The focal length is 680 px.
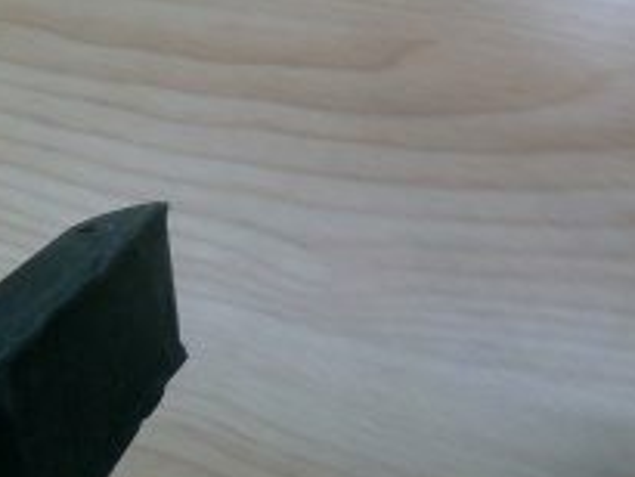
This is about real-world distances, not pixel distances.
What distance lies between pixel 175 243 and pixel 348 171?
1.74 inches

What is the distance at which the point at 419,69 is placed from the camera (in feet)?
0.58

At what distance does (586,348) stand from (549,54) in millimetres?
80

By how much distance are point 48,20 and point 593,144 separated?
0.16 m

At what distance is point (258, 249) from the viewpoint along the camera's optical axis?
0.527ft

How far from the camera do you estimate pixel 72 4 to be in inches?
8.20

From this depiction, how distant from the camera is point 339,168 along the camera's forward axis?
167mm

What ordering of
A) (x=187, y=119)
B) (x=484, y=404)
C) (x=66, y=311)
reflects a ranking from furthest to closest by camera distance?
(x=187, y=119)
(x=484, y=404)
(x=66, y=311)

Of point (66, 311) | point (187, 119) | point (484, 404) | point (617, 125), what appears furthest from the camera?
point (187, 119)

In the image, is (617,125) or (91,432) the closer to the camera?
(91,432)

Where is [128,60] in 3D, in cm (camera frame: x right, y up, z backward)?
(-5.2, 5.0, -19.5)

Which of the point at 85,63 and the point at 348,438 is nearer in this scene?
the point at 348,438

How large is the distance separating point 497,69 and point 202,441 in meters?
0.11

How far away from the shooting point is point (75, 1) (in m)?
0.21

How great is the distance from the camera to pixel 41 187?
0.588ft

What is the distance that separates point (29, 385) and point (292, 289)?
0.09 m

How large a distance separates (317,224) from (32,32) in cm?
11.0

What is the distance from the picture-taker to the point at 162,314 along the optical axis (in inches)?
3.50

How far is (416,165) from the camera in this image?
0.16 metres

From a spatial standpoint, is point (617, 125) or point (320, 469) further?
point (617, 125)

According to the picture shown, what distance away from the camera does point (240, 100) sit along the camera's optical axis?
0.596ft

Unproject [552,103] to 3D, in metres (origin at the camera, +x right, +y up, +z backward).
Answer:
(0.060, 0.034, -0.164)

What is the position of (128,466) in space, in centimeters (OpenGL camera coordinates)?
(-3.6, -4.5, -14.3)
